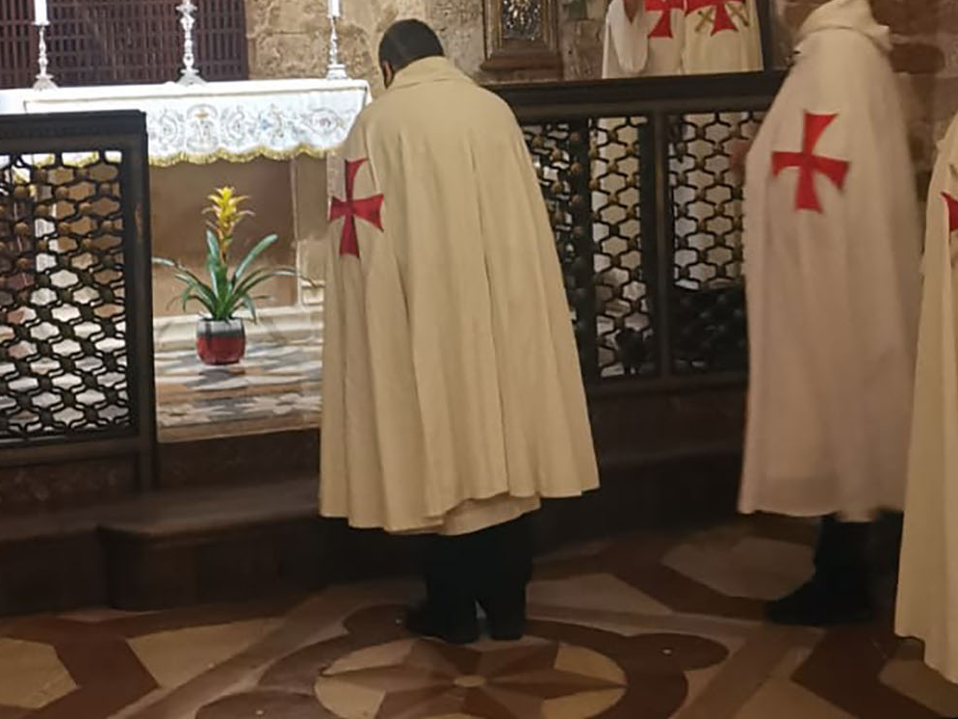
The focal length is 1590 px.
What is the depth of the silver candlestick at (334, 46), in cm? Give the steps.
Edge pixels: (336, 17), (336, 79)
Actual size ≈ 33.5 cm
Size in pixels = 79 − 17 = 62 px
Depth = focal length × actual size ÷ size in pixels = 1590 × 33.5 ÷ 62 = 859.1 cm
